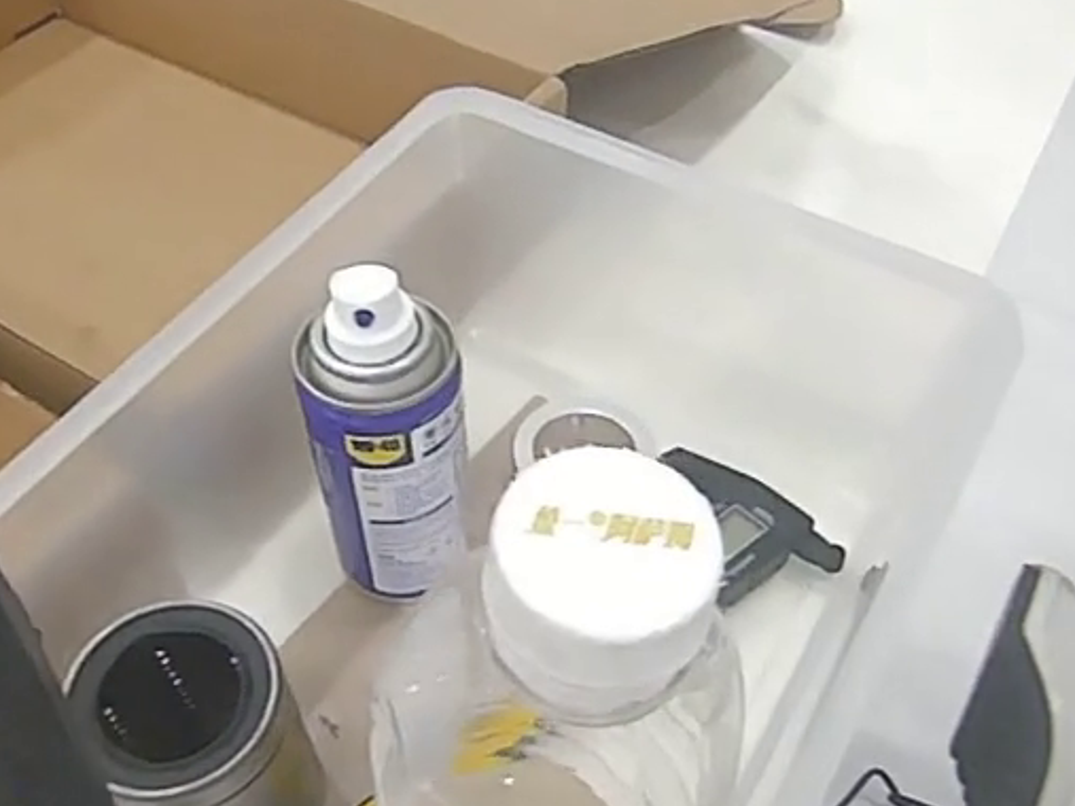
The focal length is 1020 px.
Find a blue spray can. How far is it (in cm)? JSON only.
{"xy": [376, 433], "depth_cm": 26.2}
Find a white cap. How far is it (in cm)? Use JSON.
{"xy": [607, 577], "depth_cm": 13.9}
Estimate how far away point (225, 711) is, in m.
0.247
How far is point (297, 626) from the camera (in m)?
0.325
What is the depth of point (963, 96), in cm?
50.8
